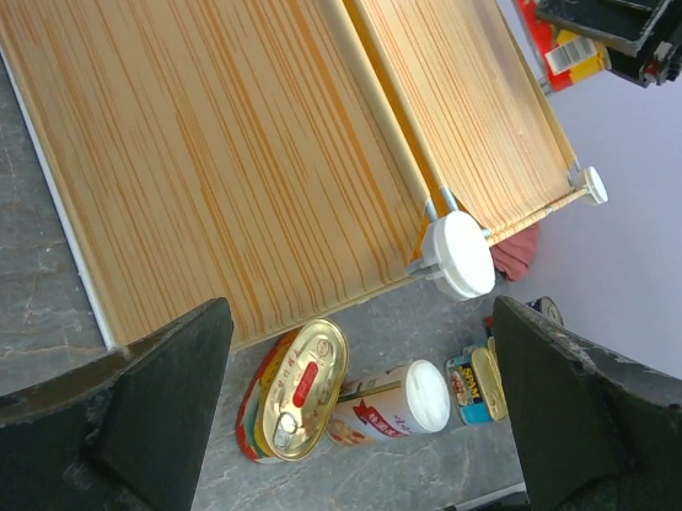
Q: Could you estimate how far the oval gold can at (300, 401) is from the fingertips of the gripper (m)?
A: roughly 0.328 m
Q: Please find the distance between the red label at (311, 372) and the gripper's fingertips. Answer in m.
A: roughly 0.339 m
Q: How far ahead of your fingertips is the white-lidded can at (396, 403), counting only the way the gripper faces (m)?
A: roughly 0.081 m
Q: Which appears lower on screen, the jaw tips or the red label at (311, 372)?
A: the red label at (311, 372)
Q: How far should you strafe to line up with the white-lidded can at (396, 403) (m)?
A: right 0.031 m
